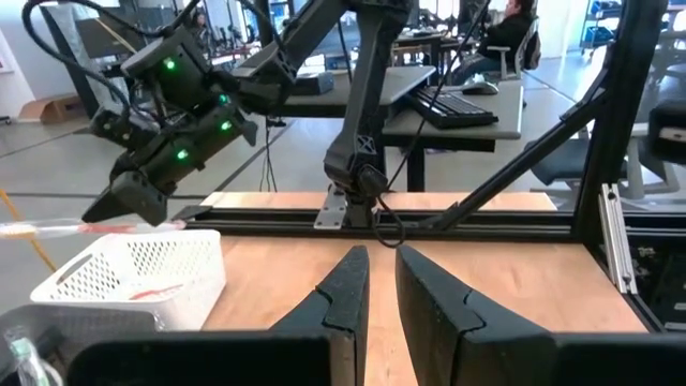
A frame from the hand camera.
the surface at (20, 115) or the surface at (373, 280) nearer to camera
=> the surface at (373, 280)
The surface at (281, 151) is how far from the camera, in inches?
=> approx. 138 inches
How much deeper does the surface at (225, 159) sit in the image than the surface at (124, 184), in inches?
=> approx. 128 inches
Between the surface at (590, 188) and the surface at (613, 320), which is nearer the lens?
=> the surface at (613, 320)
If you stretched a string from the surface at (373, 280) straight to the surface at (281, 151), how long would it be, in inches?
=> approx. 123 inches
